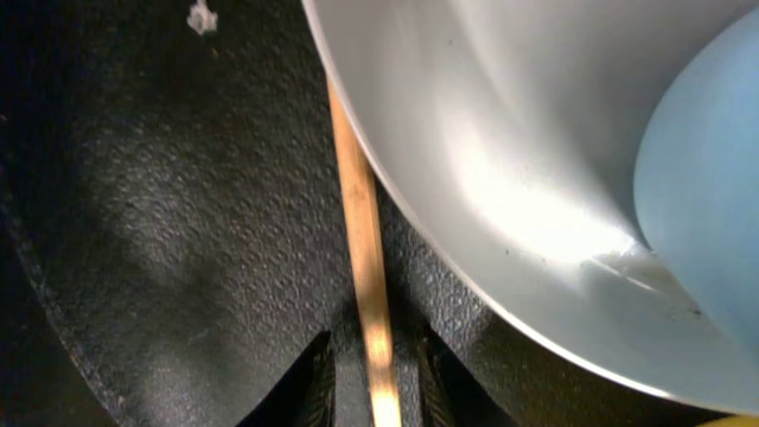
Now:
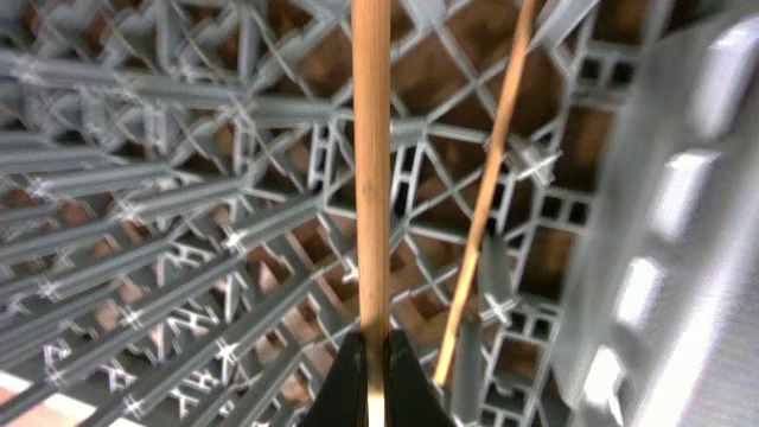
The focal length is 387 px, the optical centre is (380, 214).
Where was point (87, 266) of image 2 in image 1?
out of view
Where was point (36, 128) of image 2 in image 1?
out of view
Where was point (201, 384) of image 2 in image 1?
out of view
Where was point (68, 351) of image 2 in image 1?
out of view
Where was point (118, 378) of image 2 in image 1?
out of view
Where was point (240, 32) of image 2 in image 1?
out of view
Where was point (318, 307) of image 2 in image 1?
out of view
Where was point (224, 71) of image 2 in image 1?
out of view
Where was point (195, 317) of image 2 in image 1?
out of view
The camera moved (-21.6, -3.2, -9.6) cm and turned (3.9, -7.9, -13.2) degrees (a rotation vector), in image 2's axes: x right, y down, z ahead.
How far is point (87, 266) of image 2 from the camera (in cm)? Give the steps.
Same point in image 1: out of view, so can't triangulate
Depth ≈ 21.2 cm
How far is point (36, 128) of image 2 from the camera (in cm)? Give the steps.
Same point in image 1: out of view, so can't triangulate
Depth ≈ 27.1 cm
